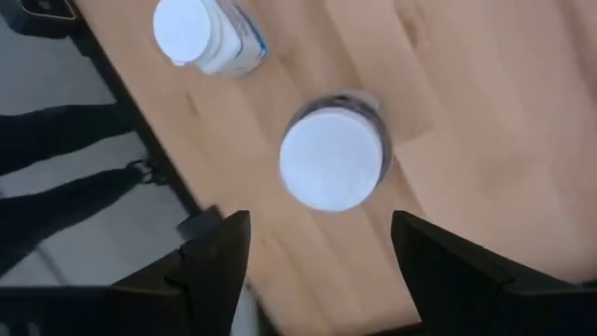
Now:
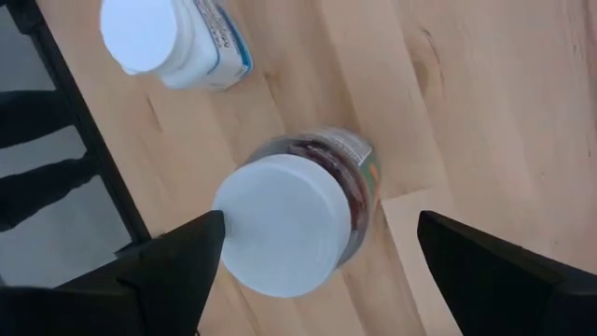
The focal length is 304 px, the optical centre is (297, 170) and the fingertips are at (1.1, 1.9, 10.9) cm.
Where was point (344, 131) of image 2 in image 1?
[356, 90]
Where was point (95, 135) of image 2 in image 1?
[148, 132]
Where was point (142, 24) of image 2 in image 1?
[184, 25]
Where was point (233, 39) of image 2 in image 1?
[251, 30]
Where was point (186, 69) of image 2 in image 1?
[219, 56]
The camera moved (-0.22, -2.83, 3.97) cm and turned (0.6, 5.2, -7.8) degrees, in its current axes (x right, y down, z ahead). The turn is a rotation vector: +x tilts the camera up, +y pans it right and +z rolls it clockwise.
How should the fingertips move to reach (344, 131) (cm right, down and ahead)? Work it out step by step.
In image 1: (356, 90)
Lens distortion: small
Corrected for the turn = (356, 90) rotated by (-0.6, -5.2, 7.8) degrees = (338, 101)
Disparity in y = 101 - 131 = -30 px
Pixels from centre = 101 - 170 = -69 px
Depth = (focal length × move down - pixels from centre × move ahead) / disparity = (304 × (-2.83) - (-69) × 3.97) / (-30) = (-860.32 - (-273.93)) / (-30) = -586.39 / (-30) = 19.5 cm
Right of the camera = (x - centre x) × depth / focal length = (344 - 297) × 19.5 / 304 = 3.0 cm
Down from the camera = (y - centre y) × depth / focal length = (131 - 170) × 19.5 / 304 = -2.5 cm
From the fingertips = (right, down, depth) - fingertips = (3.0, -2.5, 19.5) - (1.1, 1.9, 10.9) = (1.9, -4.4, 8.6) cm
Would the fingertips close on that exact spot? no
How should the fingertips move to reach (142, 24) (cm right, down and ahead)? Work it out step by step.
In image 1: (184, 25)
Lens distortion: small
Corrected for the turn = (184, 25) rotated by (-0.6, -5.2, 7.8) degrees = (174, 7)
Disparity in x = 174 - 142 = 32 px
Pixels from centre = 174 - 297 = -123 px
Depth = (focal length × move right - pixels from centre × move ahead) / disparity = (304 × (-0.22) - (-123) × 3.97) / 32 = (-66.88 - (-488.31)) / 32 = 421.43 / 32 = 13.2 cm
Right of the camera = (x - centre x) × depth / focal length = (142 - 297) × 13.2 / 304 = -6.7 cm
Down from the camera = (y - centre y) × depth / focal length = (24 - 170) × 13.2 / 304 = -6.3 cm
From the fingertips = (right, down, depth) - fingertips = (-6.7, -6.3, 13.2) - (1.1, 1.9, 10.9) = (-7.8, -8.2, 2.3) cm
Would the fingertips close on that exact spot? no
